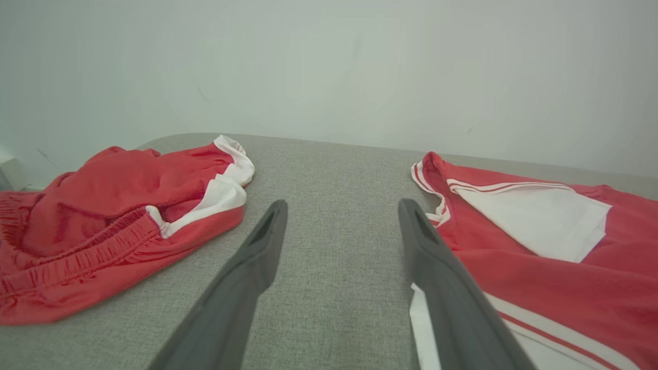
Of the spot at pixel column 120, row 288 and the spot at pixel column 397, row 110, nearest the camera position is the spot at pixel column 120, row 288.
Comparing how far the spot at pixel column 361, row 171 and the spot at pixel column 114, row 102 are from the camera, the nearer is the spot at pixel column 361, row 171.
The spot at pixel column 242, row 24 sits 21.7 inches from the camera.
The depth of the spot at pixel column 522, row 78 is 22.0 inches.
